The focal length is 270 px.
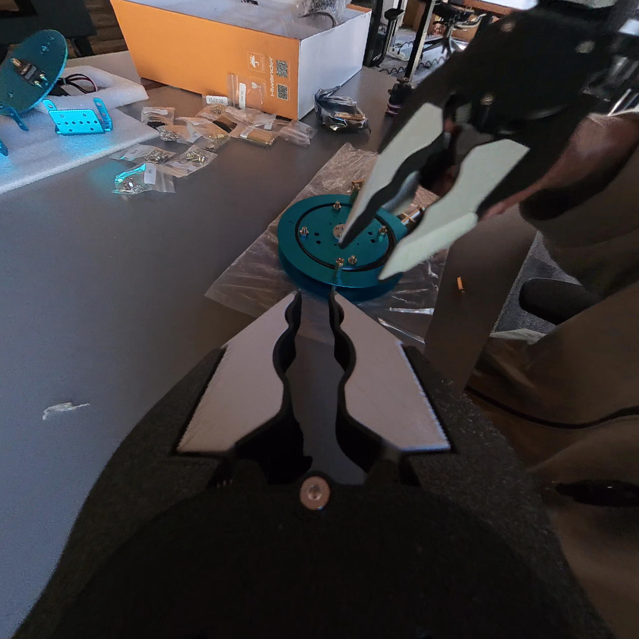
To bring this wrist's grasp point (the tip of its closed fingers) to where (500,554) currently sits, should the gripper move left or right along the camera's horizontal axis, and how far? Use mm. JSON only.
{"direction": "right", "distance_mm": 30}

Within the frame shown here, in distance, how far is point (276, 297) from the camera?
22.2 centimetres

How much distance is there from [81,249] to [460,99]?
0.305m

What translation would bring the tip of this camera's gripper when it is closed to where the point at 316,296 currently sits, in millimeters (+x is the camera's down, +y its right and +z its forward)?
(-5, -3, 73)

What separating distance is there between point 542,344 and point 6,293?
0.470 metres

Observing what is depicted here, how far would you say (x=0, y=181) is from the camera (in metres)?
0.260

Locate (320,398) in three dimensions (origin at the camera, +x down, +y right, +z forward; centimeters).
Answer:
(5.4, 0.1, 18.1)

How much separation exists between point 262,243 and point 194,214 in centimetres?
8.1

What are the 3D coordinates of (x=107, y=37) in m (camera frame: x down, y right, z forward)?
(-2.439, -1.831, 2.321)

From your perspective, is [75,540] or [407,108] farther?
[407,108]

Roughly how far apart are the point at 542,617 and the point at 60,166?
440mm

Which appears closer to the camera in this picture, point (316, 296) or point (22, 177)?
point (316, 296)

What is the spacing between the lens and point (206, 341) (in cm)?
19.5

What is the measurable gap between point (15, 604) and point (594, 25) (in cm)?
38.3

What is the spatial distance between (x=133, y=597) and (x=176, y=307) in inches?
7.68

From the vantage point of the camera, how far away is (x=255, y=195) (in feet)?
0.971

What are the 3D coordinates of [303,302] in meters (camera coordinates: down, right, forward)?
(-0.015, -0.013, 0.223)

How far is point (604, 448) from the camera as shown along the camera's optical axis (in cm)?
16.9

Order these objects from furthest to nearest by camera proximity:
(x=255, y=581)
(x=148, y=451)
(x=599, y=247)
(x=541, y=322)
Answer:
(x=541, y=322), (x=599, y=247), (x=148, y=451), (x=255, y=581)

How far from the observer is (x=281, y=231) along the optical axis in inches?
9.13

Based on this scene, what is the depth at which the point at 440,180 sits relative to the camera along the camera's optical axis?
201 mm

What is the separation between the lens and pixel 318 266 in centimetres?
21.3

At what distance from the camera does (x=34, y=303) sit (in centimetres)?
19.8

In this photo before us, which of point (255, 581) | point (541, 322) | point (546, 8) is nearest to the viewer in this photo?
point (255, 581)

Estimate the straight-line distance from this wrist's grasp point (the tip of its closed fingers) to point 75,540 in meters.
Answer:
0.125

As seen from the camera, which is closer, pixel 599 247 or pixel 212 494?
pixel 212 494

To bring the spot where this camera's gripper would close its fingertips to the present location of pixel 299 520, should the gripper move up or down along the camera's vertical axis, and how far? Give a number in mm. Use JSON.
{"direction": "down", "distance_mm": 50}
